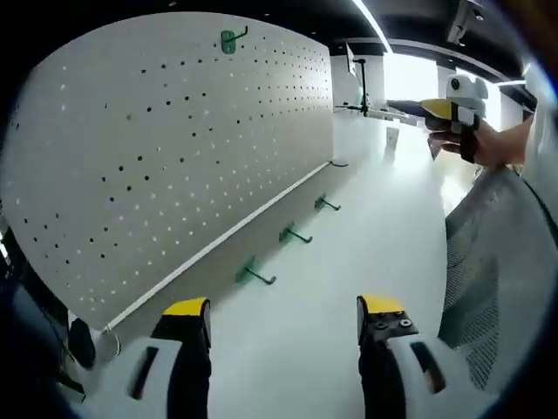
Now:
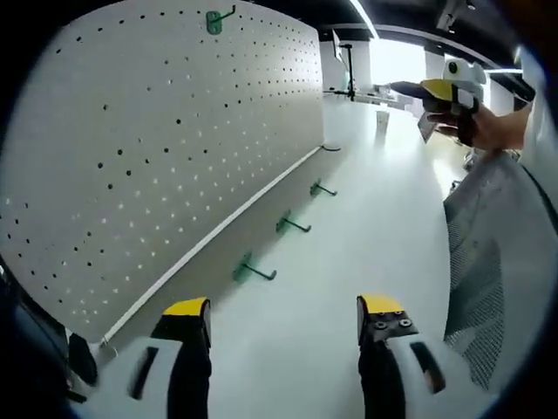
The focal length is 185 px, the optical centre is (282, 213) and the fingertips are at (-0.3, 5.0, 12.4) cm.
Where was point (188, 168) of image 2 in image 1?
[201, 177]
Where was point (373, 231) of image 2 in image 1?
[374, 245]
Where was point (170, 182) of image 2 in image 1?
[183, 189]
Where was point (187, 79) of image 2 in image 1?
[201, 96]
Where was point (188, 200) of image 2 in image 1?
[199, 206]
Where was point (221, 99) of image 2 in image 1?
[233, 116]
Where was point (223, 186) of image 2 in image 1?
[233, 196]
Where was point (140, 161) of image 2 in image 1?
[157, 168]
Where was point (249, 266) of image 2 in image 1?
[251, 270]
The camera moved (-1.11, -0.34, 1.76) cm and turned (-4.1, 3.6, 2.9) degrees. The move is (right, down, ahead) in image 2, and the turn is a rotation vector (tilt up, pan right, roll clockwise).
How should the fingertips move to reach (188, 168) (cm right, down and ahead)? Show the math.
Same point in image 1: (201, 177)
Lens distortion: too large to triangulate
Depth by eye ≈ 20.6 cm
Right of the camera ≈ -11.7 cm
Down from the camera ≈ -5.7 cm
Offset = (right, down, depth) - fingertips = (-11.7, -5.7, 20.6) - (-0.3, 5.0, 12.4) = (-11.4, -10.7, 8.2) cm
Between the fingers? no
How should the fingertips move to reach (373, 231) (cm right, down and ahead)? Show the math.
Same point in image 1: (374, 245)
Lens distortion: too large to triangulate
Depth by eye ≈ 25.1 cm
Right of the camera ≈ 13.7 cm
Down from the camera ≈ 2.7 cm
Offset = (right, down, depth) - fingertips = (13.7, 2.7, 25.1) - (-0.3, 5.0, 12.4) = (14.0, -2.3, 12.7) cm
Between the fingers? no
